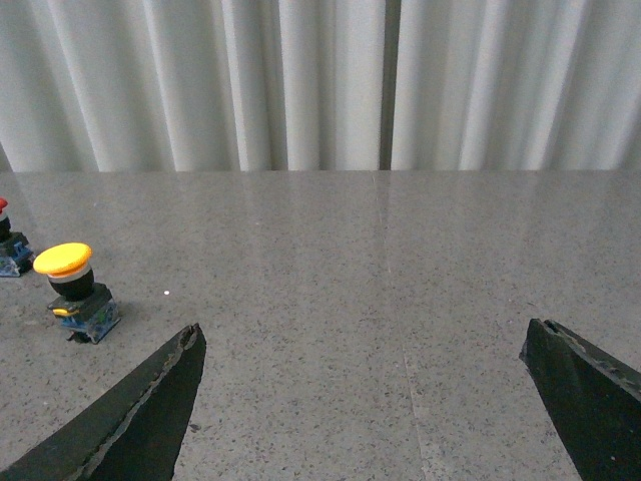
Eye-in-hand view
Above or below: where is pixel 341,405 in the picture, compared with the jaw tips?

Below

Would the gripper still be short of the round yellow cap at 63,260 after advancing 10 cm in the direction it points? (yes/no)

Yes

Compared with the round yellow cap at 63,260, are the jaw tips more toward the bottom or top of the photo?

Bottom

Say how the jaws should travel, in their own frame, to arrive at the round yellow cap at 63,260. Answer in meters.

0.20 m left, then 0.09 m down, then 0.17 m forward

